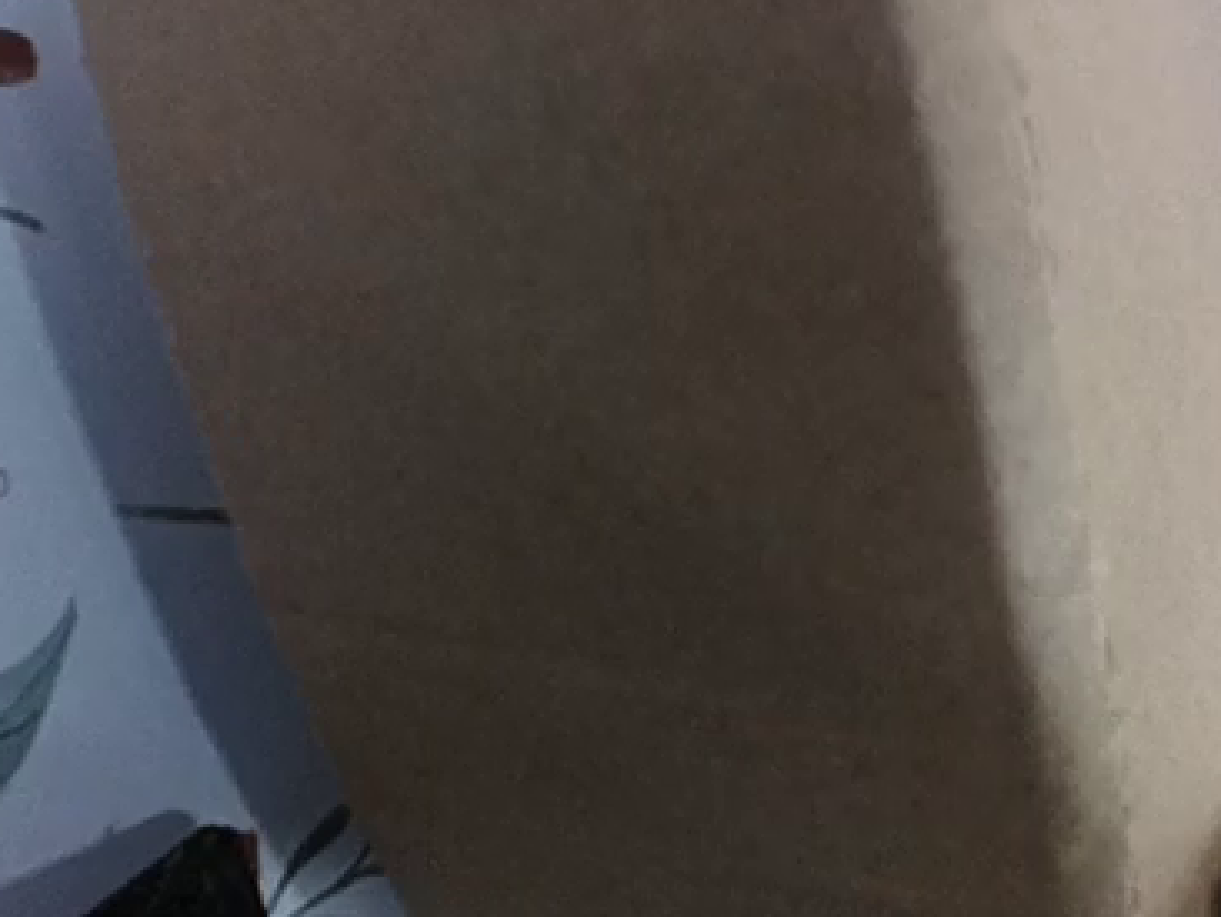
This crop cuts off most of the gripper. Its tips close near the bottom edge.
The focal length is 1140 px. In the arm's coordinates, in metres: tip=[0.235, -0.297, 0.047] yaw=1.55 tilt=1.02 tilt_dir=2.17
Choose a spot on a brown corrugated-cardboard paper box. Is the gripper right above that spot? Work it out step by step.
Brown corrugated-cardboard paper box: pixel (685, 1)
Going straight down, the gripper lands at: (750, 915)
Gap right in the picture ≈ -0.036 m
Gap up in the picture ≈ 0.065 m
Picture right, in the arm's axes = (cos(yaw), sin(yaw)) = (cos(1.55), sin(1.55)) = (0.021, 1.000)
Picture up, in the arm's axes = (-sin(yaw), cos(yaw)) = (-1.000, 0.021)
Move = gap right · picture right + gap up · picture up = -0.036 · (0.021, 1.000) + 0.065 · (-1.000, 0.021) = (-0.066, -0.035) m
Target = tip + move = (0.235, -0.297) + (-0.066, -0.035) = (0.169, -0.332) m
Length of the move = √((-0.066)² + (-0.035)²) = 0.075 m
Lined up (within 0.02 m)? 0.075 ≥ 0.02, so no
